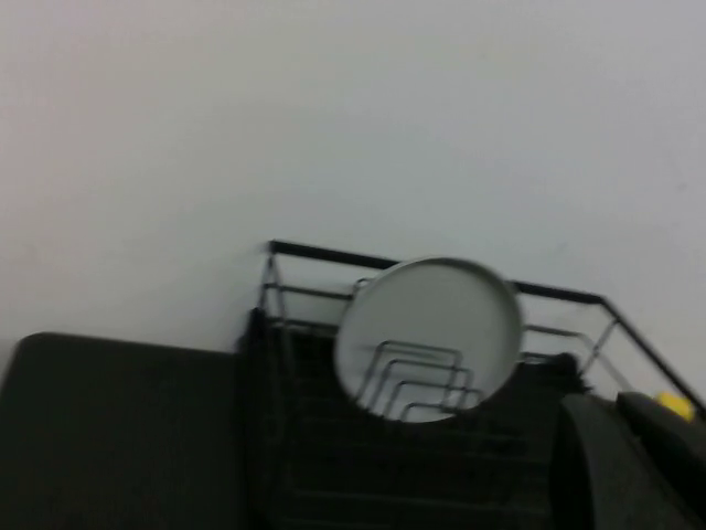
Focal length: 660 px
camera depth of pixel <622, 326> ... 30.8 inches.
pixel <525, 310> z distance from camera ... 32.0 inches.
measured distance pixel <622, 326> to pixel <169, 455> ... 20.6 inches.
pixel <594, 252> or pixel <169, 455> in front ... Pixel <169, 455>.
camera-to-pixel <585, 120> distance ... 27.1 inches.
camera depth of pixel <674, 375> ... 27.8 inches.
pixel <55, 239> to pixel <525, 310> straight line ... 21.1 inches.
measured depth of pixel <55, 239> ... 26.9 inches.
